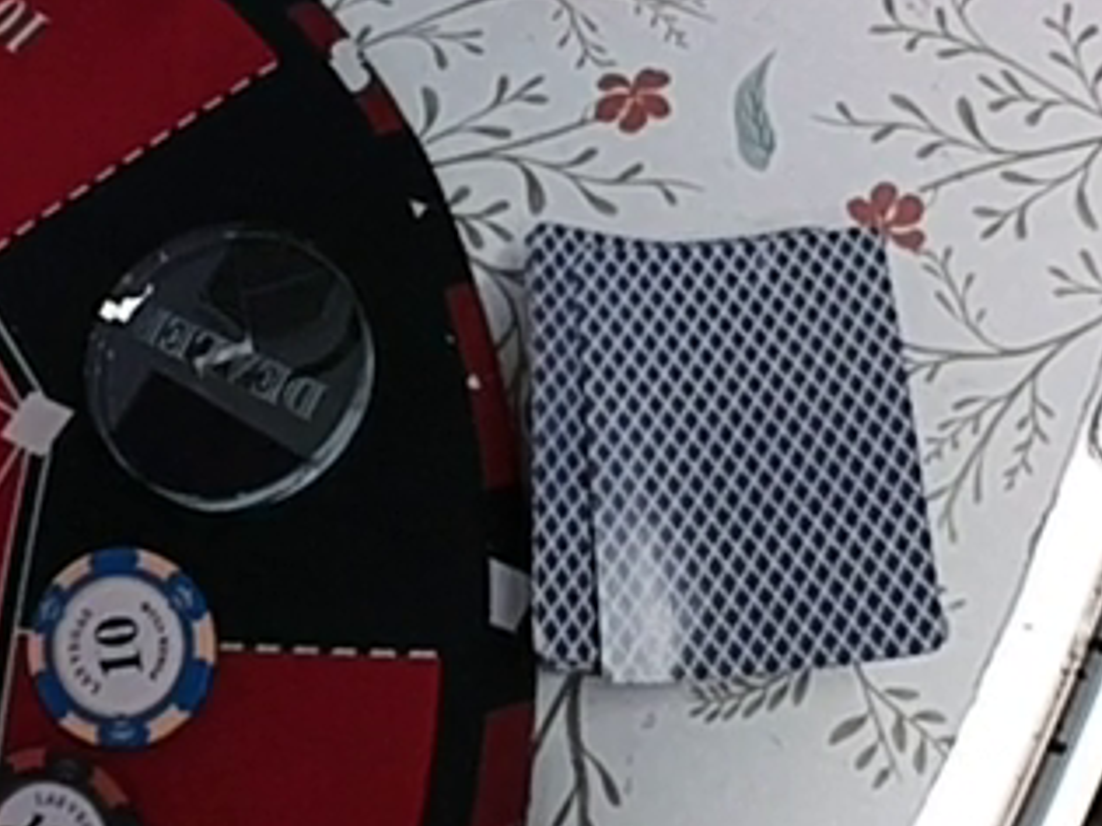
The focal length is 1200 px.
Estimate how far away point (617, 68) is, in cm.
27.1
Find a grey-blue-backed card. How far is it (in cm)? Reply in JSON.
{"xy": [753, 446], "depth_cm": 21.7}
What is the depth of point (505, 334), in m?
0.245
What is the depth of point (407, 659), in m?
0.216
